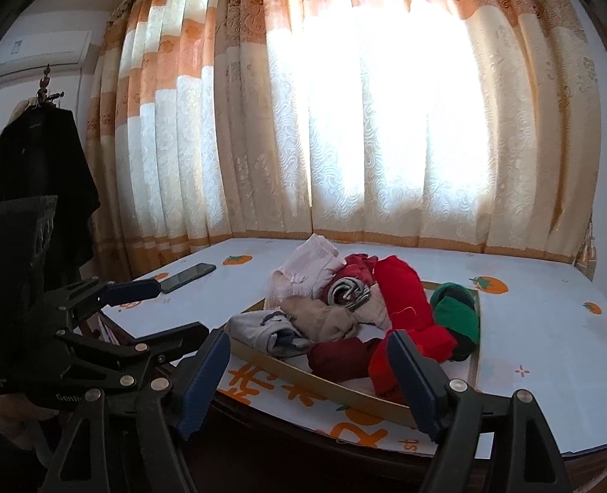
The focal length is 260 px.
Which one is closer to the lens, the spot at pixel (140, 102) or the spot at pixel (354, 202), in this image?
the spot at pixel (354, 202)
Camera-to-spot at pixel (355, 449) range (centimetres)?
16.0 centimeters
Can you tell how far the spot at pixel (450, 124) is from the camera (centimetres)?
48.7 centimeters
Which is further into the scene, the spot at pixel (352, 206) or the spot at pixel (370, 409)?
the spot at pixel (352, 206)
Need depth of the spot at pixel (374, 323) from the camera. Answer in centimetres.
31.2 centimeters
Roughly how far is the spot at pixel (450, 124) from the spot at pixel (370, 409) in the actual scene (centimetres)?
60.8 centimeters
